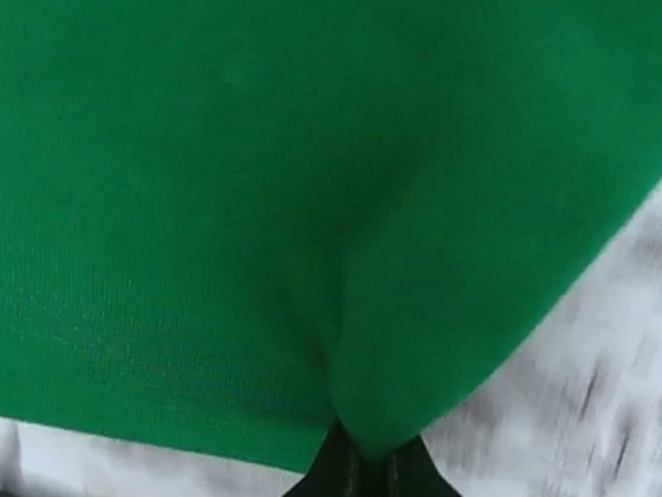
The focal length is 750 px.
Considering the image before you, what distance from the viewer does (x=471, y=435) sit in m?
0.15

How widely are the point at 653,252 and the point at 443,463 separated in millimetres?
68

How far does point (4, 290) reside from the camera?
14.5 centimetres

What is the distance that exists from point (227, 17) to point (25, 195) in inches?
1.97

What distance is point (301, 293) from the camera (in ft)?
0.45

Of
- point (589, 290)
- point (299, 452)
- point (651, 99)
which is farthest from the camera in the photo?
point (299, 452)

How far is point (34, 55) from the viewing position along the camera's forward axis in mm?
122

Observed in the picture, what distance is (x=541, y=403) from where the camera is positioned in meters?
0.14

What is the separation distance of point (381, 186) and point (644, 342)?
55 mm

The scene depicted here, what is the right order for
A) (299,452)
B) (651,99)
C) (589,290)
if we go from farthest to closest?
(299,452)
(589,290)
(651,99)

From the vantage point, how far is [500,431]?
0.491 feet

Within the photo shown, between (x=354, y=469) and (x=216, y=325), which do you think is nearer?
(x=354, y=469)

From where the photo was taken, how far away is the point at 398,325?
0.13 m

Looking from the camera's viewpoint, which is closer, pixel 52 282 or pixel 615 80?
pixel 615 80

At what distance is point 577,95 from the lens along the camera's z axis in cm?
10.8

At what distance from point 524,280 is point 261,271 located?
46 millimetres

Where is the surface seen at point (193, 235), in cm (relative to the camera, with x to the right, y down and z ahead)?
(-2.4, -0.2, 13.4)

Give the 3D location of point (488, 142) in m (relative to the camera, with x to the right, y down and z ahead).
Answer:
(0.024, -0.016, 0.115)

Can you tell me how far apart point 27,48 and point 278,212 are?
4.6 centimetres

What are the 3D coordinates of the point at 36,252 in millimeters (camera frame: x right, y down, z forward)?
(-53, 1, 140)

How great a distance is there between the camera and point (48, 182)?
0.13 metres

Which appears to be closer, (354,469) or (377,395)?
(354,469)

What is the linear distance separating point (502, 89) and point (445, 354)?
0.05 m
